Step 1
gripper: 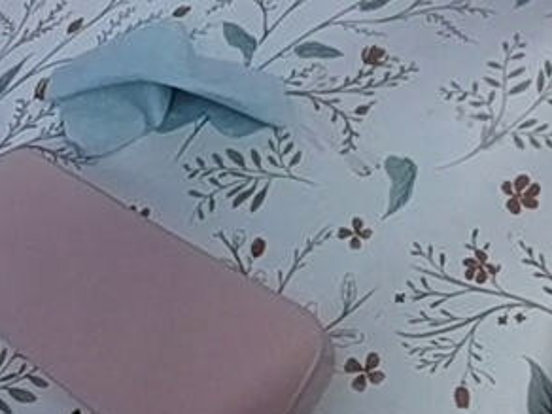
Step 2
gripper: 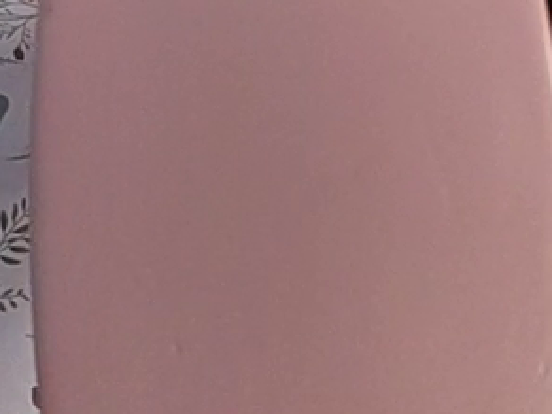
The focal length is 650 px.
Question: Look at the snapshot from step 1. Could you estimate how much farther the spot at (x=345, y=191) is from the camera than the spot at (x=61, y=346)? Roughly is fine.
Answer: 4 centimetres.

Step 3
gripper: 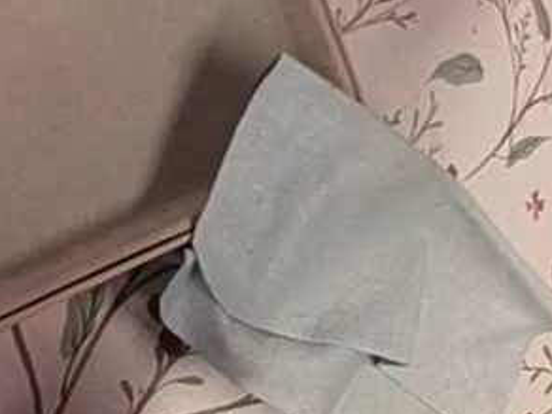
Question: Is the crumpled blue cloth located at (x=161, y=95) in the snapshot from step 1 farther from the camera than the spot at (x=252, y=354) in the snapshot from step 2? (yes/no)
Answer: Yes.

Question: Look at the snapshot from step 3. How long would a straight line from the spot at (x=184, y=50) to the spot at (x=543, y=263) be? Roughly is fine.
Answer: 14 centimetres.

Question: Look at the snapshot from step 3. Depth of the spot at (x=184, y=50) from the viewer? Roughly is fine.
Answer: 14 centimetres.

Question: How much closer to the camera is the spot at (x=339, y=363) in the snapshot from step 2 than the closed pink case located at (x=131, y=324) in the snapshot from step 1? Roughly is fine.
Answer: 14 centimetres.

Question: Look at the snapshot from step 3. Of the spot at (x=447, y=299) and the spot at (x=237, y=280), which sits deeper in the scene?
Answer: The spot at (x=447, y=299).

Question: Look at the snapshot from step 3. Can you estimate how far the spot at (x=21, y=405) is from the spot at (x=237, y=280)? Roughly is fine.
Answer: 5 centimetres.

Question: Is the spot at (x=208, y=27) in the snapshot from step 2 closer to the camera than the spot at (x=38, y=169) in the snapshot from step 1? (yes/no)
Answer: Yes.

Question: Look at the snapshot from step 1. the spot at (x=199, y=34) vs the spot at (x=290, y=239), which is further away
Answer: The spot at (x=199, y=34).

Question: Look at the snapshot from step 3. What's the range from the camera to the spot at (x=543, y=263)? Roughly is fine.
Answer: 21 centimetres.

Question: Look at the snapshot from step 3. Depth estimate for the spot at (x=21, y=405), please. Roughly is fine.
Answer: 12 centimetres.

